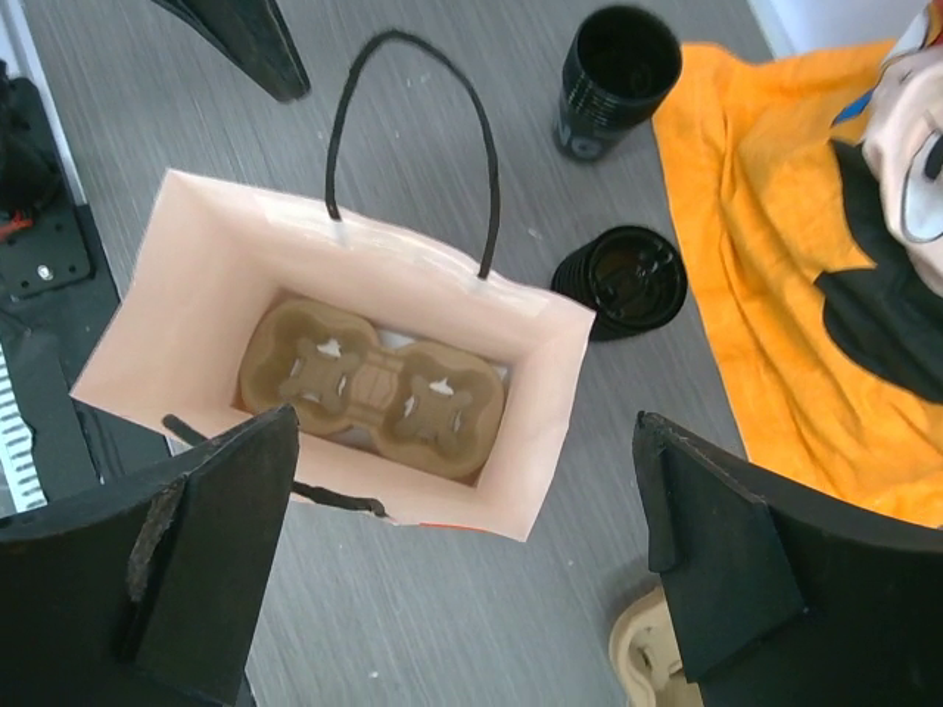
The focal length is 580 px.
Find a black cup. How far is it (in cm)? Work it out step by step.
Pixel: (624, 59)
Edge pixels: (565, 62), (656, 108)
Apparent size = √((656 - 565)² + (108 - 62)²) = 102 px
Physical size ≈ 8.2 cm
Distance from the camera = focal length × physical size / apparent size = 580 × 8.2 / 102 = 46.6 cm
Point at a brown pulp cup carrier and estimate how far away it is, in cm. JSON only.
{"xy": [428, 398], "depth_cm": 51.3}
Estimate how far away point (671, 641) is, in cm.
49.4
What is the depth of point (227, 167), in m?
0.535
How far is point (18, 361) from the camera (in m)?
0.489
